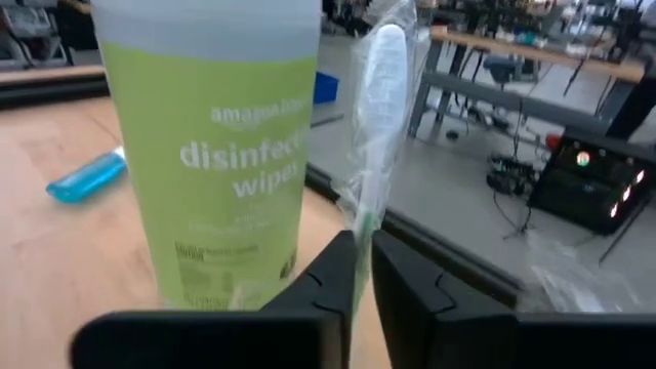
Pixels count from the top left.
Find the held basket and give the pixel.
not visible
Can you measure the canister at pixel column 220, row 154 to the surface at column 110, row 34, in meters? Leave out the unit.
0.064
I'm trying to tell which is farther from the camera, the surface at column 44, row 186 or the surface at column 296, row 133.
surface at column 44, row 186
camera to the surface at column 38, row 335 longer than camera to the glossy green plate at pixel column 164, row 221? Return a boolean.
not in frame
